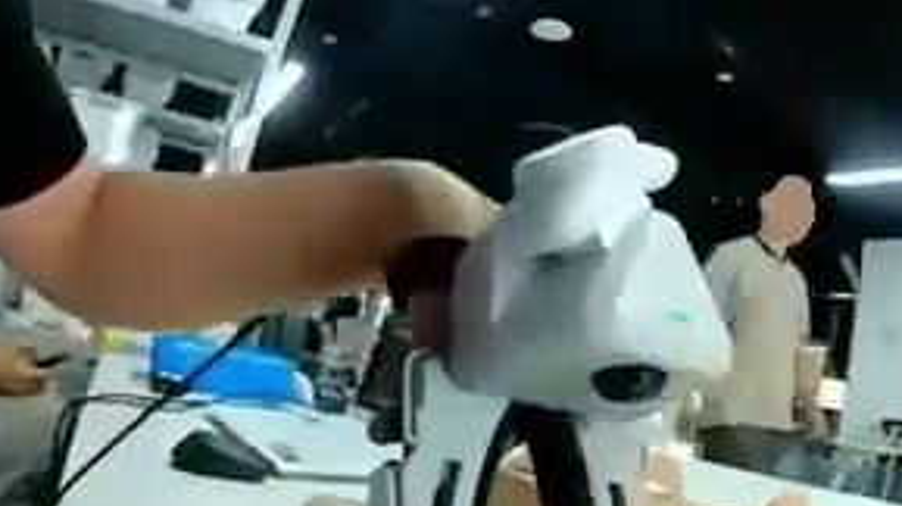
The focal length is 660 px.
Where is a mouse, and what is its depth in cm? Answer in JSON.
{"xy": [213, 454], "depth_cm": 55.0}
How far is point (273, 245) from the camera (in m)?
0.268
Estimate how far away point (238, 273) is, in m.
0.274
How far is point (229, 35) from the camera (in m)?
1.960
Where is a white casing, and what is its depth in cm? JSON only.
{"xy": [582, 282], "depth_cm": 17.8}
